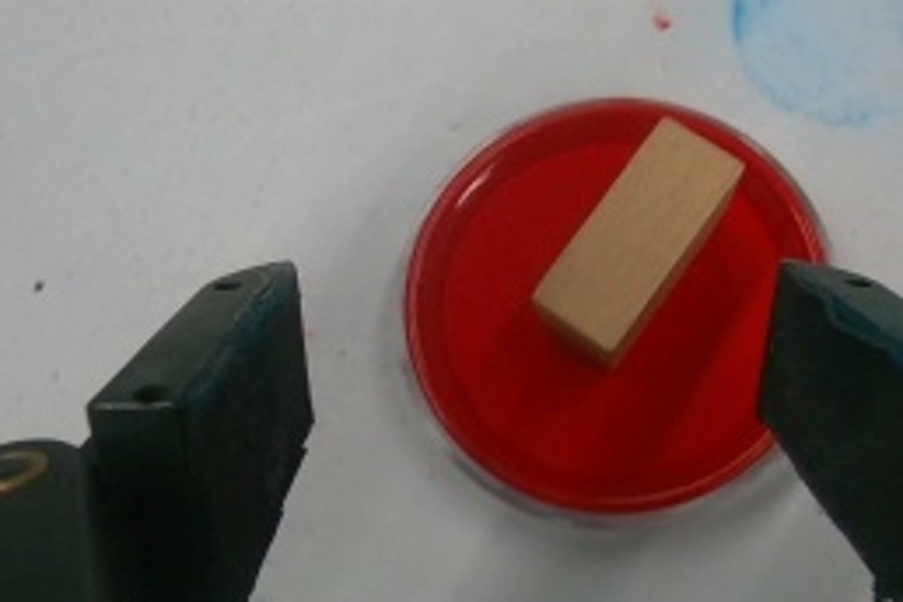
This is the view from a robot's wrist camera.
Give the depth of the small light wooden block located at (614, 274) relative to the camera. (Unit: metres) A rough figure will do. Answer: Looks like 0.12 metres.
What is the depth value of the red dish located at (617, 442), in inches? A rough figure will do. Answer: Its depth is about 5 inches.
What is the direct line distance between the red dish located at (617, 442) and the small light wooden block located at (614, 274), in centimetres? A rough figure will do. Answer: My estimate is 3 centimetres.
